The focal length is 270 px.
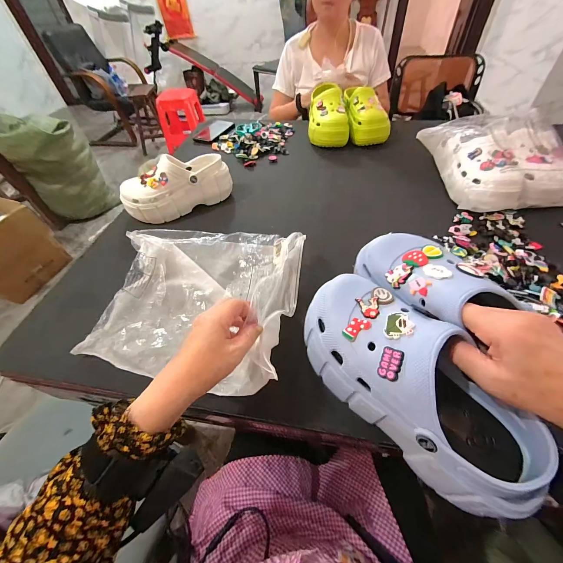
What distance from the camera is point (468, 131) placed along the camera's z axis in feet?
2.057

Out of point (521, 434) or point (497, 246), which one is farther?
point (497, 246)

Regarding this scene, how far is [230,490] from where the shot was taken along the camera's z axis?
473 millimetres

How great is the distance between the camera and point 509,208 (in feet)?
1.881

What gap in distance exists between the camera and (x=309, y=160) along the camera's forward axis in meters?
0.781

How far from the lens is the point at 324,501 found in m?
0.504

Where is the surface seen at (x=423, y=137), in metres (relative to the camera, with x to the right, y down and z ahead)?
(0.370, -0.376, 0.691)

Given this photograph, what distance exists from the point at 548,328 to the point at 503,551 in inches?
30.34

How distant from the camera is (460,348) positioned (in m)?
0.230

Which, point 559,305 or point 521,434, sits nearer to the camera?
point 521,434

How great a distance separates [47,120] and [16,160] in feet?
1.345

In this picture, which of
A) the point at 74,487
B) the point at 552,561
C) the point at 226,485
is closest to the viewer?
the point at 74,487

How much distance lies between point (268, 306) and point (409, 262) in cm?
22.0

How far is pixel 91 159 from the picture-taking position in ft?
6.443

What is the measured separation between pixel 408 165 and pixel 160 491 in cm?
82.8

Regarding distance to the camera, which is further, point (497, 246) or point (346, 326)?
point (497, 246)

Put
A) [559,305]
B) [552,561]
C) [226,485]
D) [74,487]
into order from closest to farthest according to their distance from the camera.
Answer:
[74,487] → [559,305] → [226,485] → [552,561]

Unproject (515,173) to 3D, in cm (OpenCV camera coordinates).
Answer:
(47.1, -21.8, 53.4)

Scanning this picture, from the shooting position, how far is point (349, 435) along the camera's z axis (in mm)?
540

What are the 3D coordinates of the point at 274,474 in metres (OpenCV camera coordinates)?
(-0.013, 0.360, 0.495)

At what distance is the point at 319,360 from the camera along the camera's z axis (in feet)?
0.936

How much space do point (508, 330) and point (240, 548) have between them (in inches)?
19.85

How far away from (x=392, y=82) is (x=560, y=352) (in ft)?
6.695
